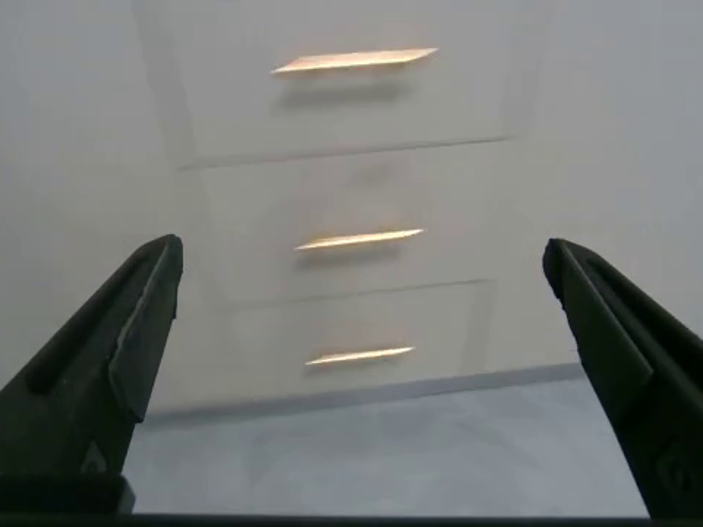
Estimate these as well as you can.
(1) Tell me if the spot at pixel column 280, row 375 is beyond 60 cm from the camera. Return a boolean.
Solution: true
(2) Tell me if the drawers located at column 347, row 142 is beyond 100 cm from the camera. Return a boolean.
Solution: false
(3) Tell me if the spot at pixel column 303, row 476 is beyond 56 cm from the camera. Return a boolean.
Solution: true
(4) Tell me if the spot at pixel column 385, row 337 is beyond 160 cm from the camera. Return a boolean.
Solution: false
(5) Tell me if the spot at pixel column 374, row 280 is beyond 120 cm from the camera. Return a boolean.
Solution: false
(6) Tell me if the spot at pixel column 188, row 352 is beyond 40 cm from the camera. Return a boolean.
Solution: true
